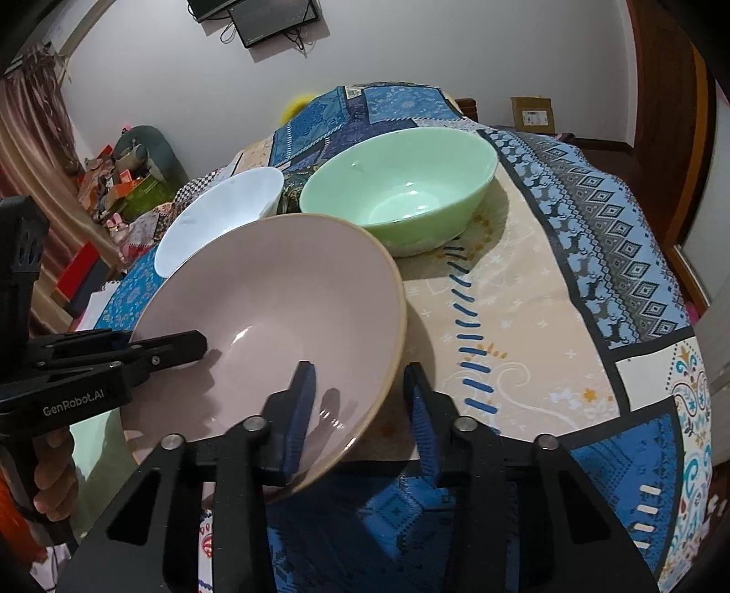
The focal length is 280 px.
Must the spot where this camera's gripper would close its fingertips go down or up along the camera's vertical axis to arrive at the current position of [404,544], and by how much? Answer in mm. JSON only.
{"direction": "down", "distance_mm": 60}

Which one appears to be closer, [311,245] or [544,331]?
[544,331]

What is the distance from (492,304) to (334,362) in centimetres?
8.9

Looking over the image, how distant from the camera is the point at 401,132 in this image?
0.726ft

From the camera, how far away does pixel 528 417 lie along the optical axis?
0.095m

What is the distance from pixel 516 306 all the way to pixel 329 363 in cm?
10.2

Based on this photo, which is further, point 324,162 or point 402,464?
point 324,162

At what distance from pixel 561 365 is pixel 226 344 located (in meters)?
0.191

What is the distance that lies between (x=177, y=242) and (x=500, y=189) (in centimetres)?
30.3

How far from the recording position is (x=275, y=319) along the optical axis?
0.170 m

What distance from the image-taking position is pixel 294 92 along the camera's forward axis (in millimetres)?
1166

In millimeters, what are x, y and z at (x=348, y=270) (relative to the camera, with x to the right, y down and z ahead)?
(-5, -17, 144)

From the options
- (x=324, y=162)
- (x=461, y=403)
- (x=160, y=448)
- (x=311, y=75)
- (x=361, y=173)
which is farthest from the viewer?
(x=311, y=75)

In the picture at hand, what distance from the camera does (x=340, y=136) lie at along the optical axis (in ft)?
1.651

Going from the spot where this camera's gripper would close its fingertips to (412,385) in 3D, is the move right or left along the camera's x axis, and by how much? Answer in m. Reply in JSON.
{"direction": "right", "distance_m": 0.019}

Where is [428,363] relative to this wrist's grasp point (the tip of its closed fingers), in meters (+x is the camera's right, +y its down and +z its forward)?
(0.033, -0.008, 0.002)

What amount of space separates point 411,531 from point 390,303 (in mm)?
96

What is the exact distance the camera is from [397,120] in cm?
46.6

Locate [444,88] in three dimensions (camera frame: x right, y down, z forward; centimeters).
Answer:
(45.8, -112.8, 111.1)

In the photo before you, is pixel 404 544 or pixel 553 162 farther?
pixel 553 162

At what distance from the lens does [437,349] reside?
13.5 centimetres

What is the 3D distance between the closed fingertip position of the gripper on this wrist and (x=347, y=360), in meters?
0.012

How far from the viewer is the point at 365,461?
0.362 feet

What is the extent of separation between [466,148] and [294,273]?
0.161 metres

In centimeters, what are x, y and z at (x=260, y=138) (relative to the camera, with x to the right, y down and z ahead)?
(-56.4, -96.2, 137.1)

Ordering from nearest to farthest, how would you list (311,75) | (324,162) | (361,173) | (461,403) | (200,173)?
(461,403)
(361,173)
(324,162)
(311,75)
(200,173)

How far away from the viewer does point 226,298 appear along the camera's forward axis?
173 mm
